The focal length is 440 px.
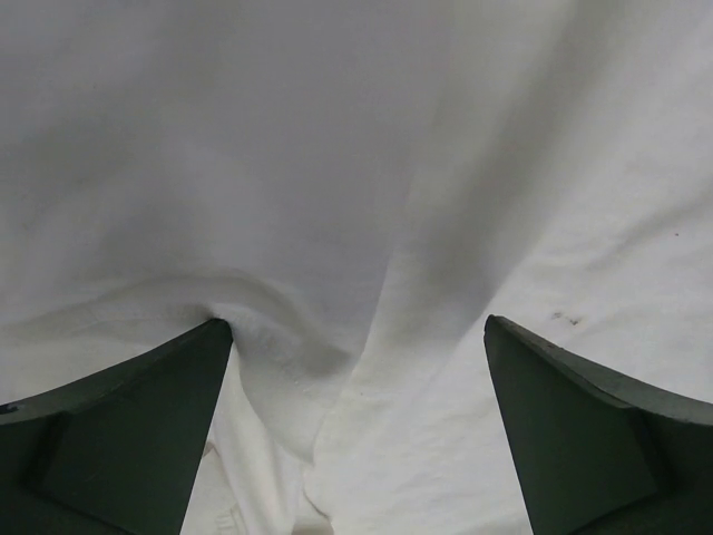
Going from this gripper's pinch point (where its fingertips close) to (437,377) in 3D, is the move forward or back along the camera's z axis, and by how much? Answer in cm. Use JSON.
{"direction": "forward", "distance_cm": 2.9}

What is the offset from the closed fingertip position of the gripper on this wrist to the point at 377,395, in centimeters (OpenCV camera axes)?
(0.9, 3.3, 3.1)

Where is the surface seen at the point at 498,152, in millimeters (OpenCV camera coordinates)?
(39, -34, 123)

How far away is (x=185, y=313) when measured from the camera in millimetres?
142

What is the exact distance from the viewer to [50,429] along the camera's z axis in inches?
2.56

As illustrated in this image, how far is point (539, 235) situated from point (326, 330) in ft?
0.257

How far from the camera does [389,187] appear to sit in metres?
0.125

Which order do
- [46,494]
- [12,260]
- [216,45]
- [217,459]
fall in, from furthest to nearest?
[217,459]
[12,260]
[216,45]
[46,494]

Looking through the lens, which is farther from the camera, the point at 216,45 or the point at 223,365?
the point at 223,365

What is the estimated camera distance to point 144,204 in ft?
0.391

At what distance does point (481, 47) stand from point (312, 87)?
0.042 m

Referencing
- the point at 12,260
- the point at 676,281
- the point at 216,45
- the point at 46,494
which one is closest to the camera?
the point at 46,494

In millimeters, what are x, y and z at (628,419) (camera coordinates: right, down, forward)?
(43, 23, 69)

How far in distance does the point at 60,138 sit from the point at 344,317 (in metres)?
0.095

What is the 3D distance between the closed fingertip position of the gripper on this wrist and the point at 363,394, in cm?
4.3

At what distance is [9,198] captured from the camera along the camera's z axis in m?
0.113

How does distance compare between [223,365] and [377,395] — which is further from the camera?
[377,395]

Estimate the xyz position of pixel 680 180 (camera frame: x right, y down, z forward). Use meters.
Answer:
(0.101, -0.030, 0.136)

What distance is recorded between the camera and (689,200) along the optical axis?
141 mm

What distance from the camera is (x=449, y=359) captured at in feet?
0.566

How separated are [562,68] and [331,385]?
0.130 metres

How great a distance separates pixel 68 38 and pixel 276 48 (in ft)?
0.147

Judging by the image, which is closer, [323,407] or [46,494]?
[46,494]

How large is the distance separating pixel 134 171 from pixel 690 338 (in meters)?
0.220

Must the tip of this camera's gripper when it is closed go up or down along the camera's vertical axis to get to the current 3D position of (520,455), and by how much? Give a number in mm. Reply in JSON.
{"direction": "down", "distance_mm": 32}

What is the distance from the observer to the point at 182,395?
0.111 m

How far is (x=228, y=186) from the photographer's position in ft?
0.391
